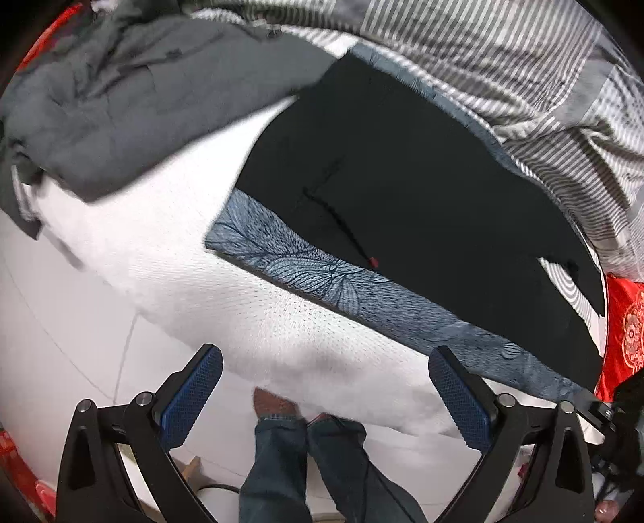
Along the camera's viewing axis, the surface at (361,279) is 0.19 m out.
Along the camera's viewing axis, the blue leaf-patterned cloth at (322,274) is 0.19 m out.
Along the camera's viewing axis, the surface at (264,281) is 0.20 m out.
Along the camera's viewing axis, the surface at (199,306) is 0.20 m out.
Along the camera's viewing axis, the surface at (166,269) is 0.20 m out.
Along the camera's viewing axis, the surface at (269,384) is 0.24 m out.
